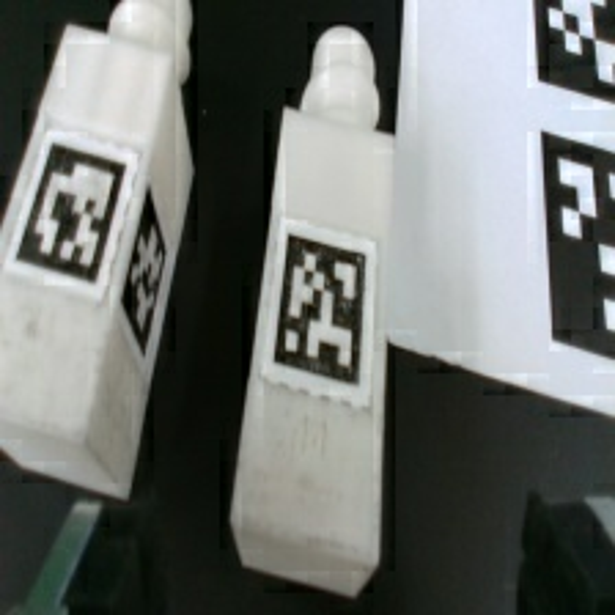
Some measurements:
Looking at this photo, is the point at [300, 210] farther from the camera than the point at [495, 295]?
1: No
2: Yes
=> 1: No
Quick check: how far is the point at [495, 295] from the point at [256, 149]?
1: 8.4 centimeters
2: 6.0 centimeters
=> 1: 8.4 centimeters
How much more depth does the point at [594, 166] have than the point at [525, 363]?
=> 2.3 centimeters
